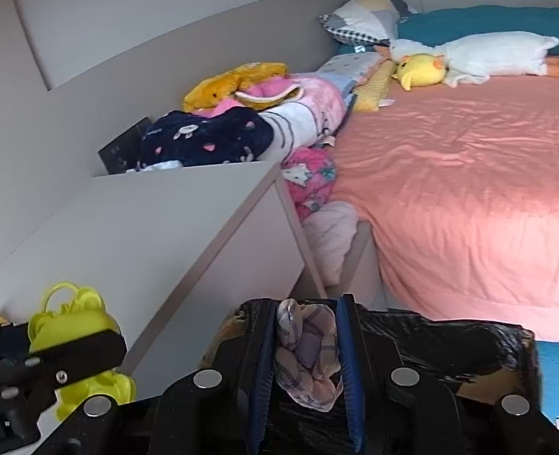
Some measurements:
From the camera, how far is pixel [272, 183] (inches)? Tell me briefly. Looks like 18.3 inches.
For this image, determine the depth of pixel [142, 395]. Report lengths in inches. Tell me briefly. Approximately 11.6 inches.
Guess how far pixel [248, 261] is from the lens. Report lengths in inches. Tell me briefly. Depth: 16.9 inches.
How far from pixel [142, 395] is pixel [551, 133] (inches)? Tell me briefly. It's about 43.4 inches.
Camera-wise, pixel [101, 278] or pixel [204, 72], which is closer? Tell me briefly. Pixel [101, 278] sits closer.
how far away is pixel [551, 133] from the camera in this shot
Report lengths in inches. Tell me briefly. It's roughly 31.2 inches from the lens.
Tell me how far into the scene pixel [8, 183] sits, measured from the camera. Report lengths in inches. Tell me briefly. Depth: 22.3 inches.
